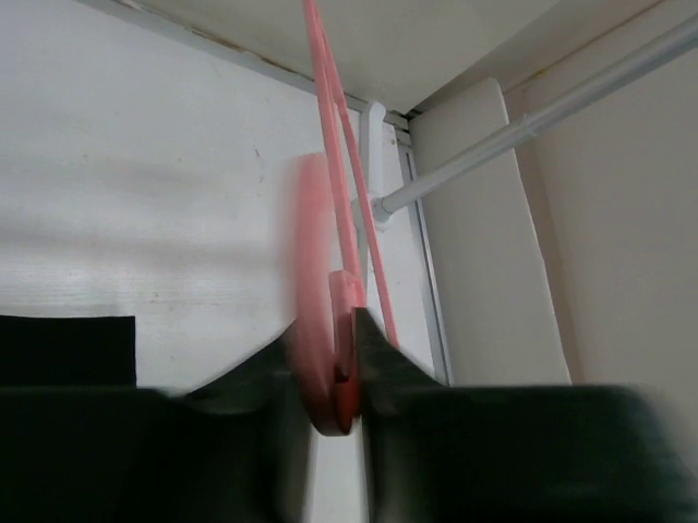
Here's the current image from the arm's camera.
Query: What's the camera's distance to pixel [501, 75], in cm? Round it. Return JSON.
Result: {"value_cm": 69}
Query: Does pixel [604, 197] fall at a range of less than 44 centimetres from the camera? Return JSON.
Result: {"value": false}
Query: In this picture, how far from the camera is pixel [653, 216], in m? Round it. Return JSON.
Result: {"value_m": 0.57}
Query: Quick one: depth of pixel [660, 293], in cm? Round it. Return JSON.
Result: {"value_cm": 56}
